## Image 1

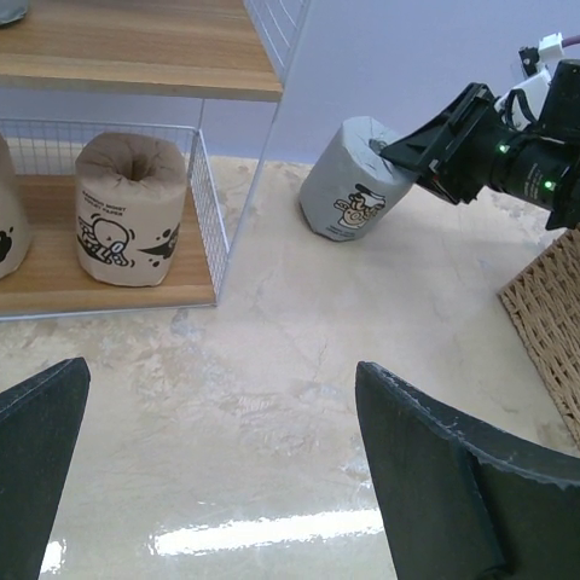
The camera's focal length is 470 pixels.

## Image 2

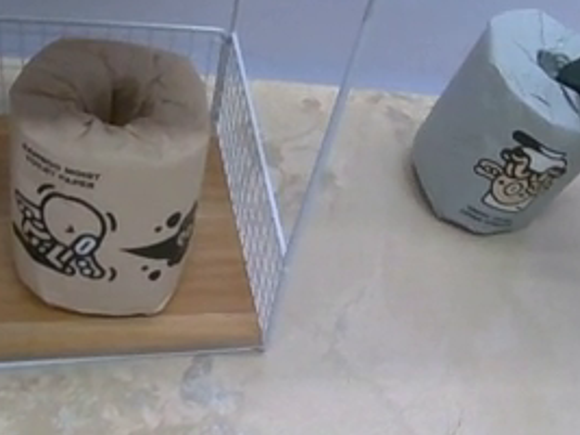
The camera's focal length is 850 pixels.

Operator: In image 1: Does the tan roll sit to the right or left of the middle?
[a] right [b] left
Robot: [b]
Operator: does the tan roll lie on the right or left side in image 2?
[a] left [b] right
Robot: [a]
